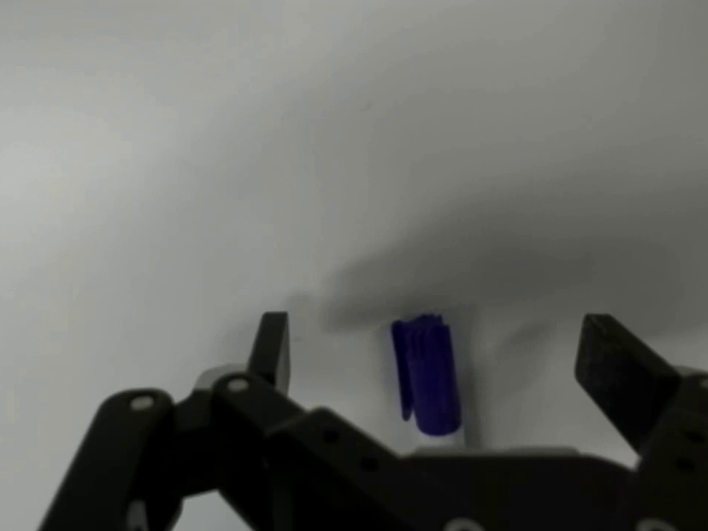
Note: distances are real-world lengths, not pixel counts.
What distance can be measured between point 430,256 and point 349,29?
0.073m

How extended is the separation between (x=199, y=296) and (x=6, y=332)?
76 millimetres

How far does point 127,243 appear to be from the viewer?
0.180 meters

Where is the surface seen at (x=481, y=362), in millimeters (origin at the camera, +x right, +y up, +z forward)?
(44, -34, 190)

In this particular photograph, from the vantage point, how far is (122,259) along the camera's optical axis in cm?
18.2

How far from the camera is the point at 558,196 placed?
16.8cm

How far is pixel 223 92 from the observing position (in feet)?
0.527

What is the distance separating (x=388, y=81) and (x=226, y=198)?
0.202 feet

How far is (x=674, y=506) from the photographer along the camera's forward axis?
0.075 m

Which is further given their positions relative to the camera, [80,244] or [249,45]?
[80,244]

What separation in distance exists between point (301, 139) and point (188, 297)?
0.068 m

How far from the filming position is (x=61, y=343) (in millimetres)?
195

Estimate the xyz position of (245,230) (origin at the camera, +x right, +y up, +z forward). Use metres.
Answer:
(-0.036, 0.011, 0.176)

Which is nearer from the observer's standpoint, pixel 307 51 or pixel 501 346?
pixel 307 51

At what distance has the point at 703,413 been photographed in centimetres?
10.5

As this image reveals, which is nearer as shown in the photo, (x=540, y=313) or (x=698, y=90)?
(x=698, y=90)

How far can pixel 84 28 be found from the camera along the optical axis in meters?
0.156

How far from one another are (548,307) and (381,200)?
0.218 ft

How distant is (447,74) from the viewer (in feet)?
0.512

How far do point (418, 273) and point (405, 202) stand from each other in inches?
0.96

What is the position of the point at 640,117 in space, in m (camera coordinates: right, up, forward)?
(0.082, 0.042, 0.158)
